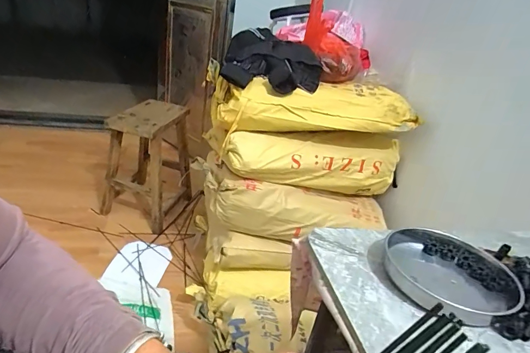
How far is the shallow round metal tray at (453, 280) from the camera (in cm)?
42.8
